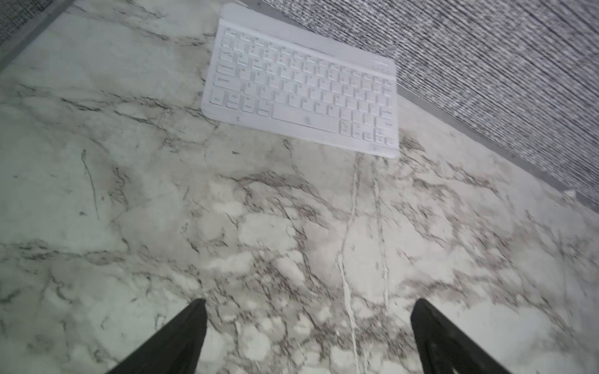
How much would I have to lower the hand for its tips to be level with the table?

Approximately 118mm.

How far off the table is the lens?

Approximately 218mm.

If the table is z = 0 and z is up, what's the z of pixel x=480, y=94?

Approximately 29mm.

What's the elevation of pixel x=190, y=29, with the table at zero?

Approximately 0mm.

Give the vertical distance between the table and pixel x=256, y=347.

Approximately 0mm.

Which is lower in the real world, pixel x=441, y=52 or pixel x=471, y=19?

Pixel x=441, y=52.

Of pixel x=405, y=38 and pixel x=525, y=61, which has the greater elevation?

Pixel x=525, y=61.

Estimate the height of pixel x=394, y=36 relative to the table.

Approximately 29mm.

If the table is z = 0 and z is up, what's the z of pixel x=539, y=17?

Approximately 118mm.

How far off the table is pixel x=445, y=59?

Approximately 40mm.

